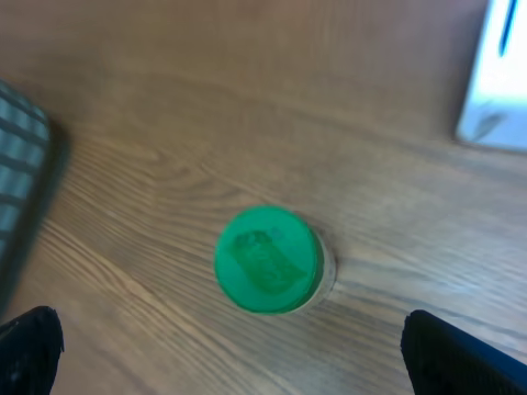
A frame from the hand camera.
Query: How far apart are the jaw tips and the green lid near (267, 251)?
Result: Distance is 122 millimetres.
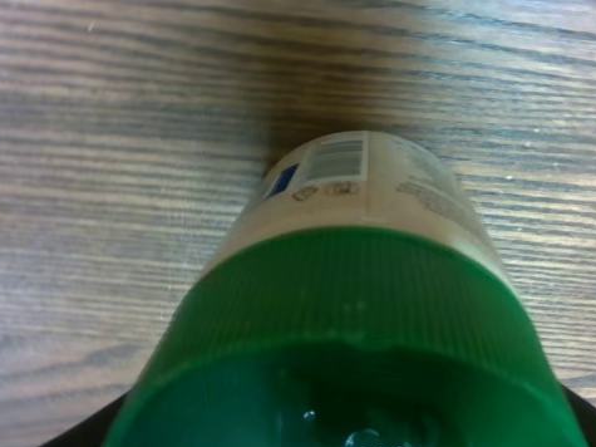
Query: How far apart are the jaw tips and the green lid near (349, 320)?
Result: Distance is 49 millimetres.
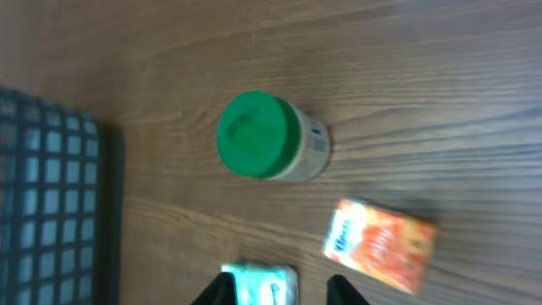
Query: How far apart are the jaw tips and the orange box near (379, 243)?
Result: Distance is 161 millimetres.
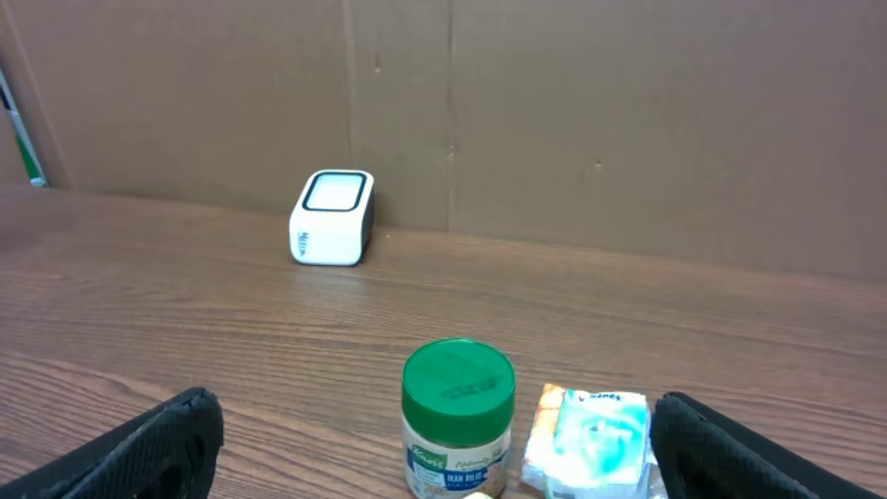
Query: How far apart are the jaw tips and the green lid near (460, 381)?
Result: Distance is 165 millimetres.
